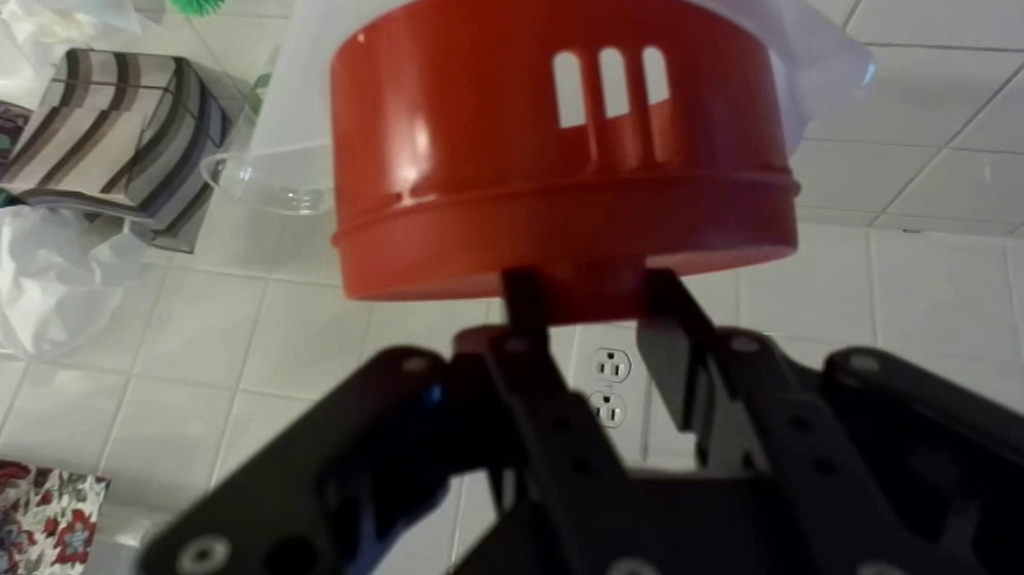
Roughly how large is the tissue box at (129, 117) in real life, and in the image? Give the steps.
Real span ≈ 13.5 cm
Endpoints: (98, 212), (150, 55)
Span in the image = √((150 - 98)² + (212 - 55)²) = 165 px
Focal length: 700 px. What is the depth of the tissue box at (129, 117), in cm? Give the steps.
Distance = focal length × real span / span in the image = 700 × 13.5 / 165 = 57.3 cm
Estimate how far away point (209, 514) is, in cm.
8.6
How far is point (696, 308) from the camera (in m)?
0.143
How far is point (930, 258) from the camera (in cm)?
63.2
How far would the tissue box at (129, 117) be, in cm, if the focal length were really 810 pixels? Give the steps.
Distance = focal length × real span / span in the image = 810 × 13.5 / 165 = 66.3 cm
